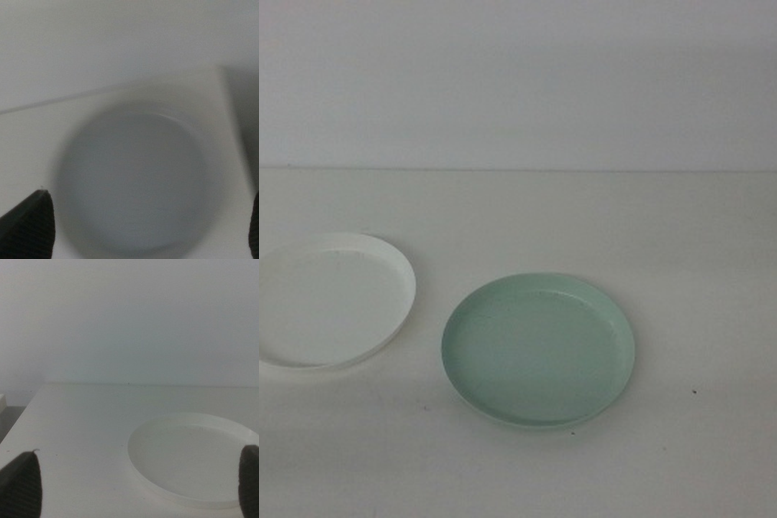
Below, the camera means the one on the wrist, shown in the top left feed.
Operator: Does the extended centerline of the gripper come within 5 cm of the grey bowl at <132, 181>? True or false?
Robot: False.
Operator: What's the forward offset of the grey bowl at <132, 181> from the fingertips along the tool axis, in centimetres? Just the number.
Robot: 22.9
